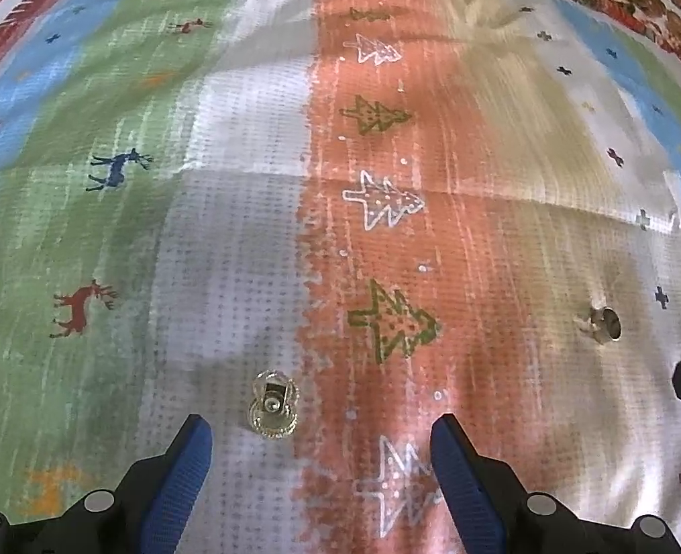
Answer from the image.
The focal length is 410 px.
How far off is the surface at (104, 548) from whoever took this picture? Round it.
6 cm
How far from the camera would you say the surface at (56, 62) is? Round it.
24 cm
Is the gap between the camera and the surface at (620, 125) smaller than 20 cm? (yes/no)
no
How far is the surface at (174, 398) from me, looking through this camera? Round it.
15 cm
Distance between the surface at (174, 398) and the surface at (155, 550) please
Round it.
9 cm
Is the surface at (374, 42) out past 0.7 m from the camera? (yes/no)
no
